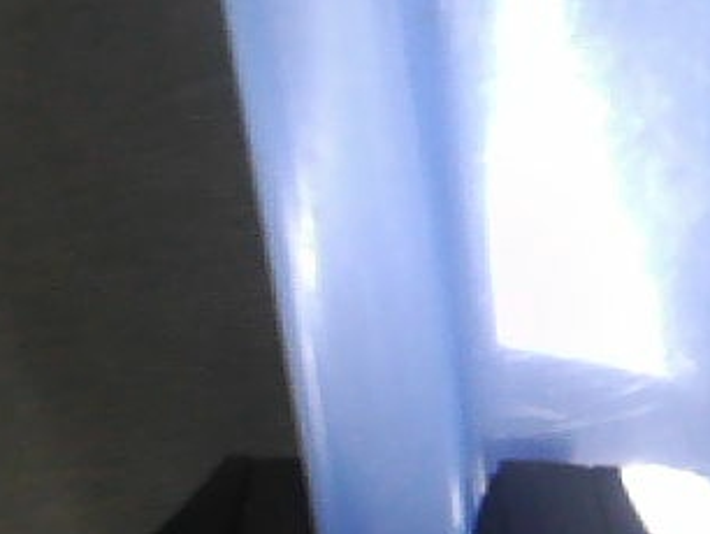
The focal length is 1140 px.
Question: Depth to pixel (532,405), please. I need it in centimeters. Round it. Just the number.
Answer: 13

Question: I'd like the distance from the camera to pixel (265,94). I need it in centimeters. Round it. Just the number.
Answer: 10

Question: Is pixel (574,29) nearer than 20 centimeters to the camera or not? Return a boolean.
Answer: True

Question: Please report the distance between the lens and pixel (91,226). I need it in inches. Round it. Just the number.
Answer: 11

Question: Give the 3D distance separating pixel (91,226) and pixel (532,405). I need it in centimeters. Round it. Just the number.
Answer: 17

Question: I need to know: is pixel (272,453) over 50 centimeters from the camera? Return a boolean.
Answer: False

